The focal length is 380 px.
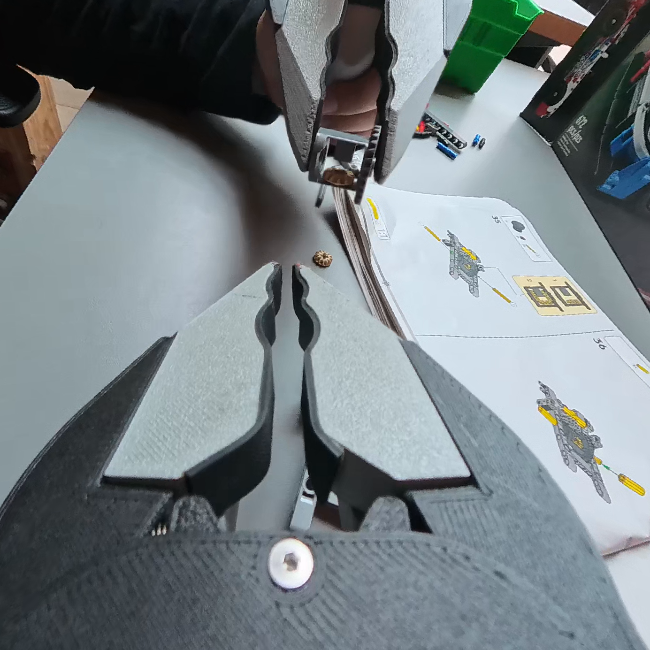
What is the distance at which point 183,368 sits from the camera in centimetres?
8.4

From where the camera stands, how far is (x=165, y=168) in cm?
25.4

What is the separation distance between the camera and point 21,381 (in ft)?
0.51

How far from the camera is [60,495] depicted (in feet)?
0.19

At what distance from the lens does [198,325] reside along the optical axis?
9.8 centimetres

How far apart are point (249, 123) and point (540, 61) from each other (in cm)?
68.8

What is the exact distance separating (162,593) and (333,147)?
141 mm

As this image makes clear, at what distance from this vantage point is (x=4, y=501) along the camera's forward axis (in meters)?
0.13

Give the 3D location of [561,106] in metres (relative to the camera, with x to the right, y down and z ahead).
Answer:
(0.288, -0.271, 0.482)

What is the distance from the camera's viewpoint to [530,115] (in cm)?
51.5

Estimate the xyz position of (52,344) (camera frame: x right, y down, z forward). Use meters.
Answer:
(-0.128, 0.009, 0.166)

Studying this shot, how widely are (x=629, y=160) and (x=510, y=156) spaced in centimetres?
10.5

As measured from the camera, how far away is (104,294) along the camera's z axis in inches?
7.41

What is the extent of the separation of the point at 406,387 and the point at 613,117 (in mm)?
501

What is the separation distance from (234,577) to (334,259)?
226 millimetres

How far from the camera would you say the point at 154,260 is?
0.21 metres

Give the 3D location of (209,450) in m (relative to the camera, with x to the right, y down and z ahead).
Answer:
(-0.021, 0.022, 0.068)

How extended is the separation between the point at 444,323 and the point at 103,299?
20.3 centimetres
